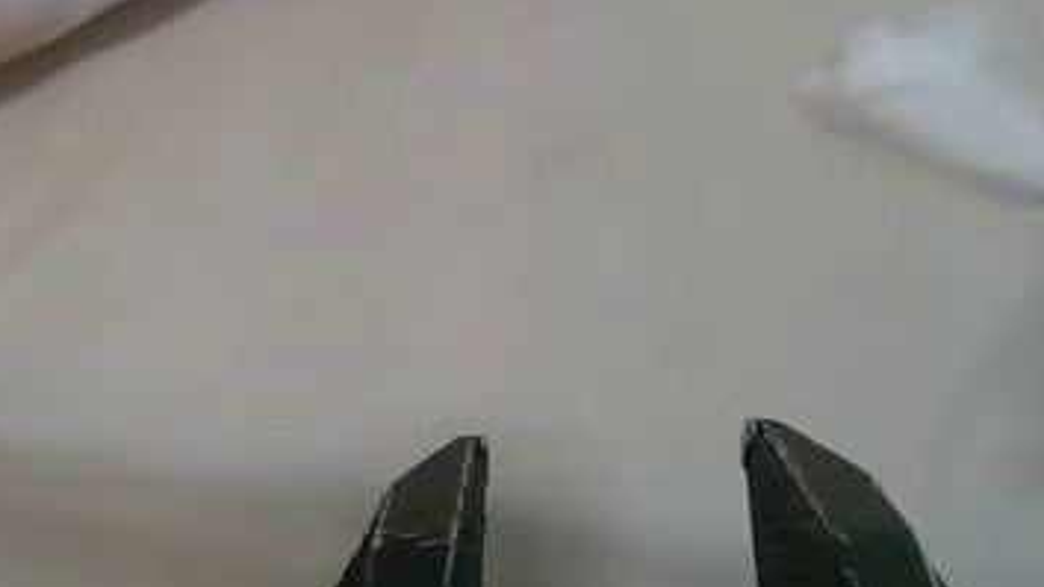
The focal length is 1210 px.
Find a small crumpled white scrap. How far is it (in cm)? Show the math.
Pixel: (957, 98)
Edge pixels: (944, 168), (1003, 23)
Span in the image = √((1003 - 944)² + (168 - 23)²) = 157 px
Actual span ≈ 4.5 cm
Distance = focal length · actual span / span in the image = 1210 · 4.5 / 157 = 34.7 cm
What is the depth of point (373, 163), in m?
0.393
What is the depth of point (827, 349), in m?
0.345
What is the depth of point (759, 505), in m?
0.107
